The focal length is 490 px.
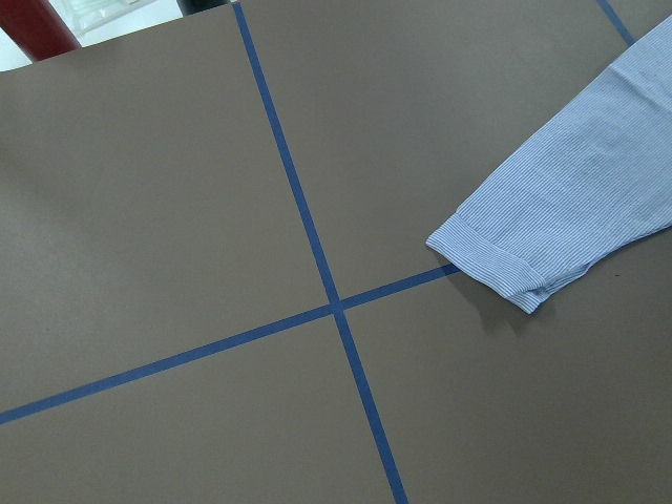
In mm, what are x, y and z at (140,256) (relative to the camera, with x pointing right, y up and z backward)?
(-196, -2, -488)

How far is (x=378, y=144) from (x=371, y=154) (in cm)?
1.5

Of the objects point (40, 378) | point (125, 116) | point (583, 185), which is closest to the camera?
point (40, 378)

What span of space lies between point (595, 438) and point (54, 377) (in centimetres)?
48.4

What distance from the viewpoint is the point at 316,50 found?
560mm

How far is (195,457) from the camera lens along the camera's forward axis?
422 millimetres

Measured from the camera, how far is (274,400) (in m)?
0.43

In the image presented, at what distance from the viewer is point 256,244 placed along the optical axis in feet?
1.59

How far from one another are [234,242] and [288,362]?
0.433ft

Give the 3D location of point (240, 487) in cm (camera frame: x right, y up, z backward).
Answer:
(-8.1, -19.7, -41.2)

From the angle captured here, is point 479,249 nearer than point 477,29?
Yes

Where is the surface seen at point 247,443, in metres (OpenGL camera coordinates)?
(-0.077, -0.164, -0.423)

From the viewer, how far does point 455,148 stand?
50.7 cm

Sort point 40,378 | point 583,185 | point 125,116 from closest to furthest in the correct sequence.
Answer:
point 40,378 → point 583,185 → point 125,116

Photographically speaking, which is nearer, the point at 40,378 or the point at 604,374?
the point at 604,374

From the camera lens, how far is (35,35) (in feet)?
1.93

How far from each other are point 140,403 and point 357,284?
0.739ft

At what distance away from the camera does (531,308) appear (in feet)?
1.42

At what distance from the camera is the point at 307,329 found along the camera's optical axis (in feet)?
1.49

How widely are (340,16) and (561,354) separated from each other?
0.44 m

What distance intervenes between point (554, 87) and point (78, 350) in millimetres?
553

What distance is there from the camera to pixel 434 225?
1.577 ft
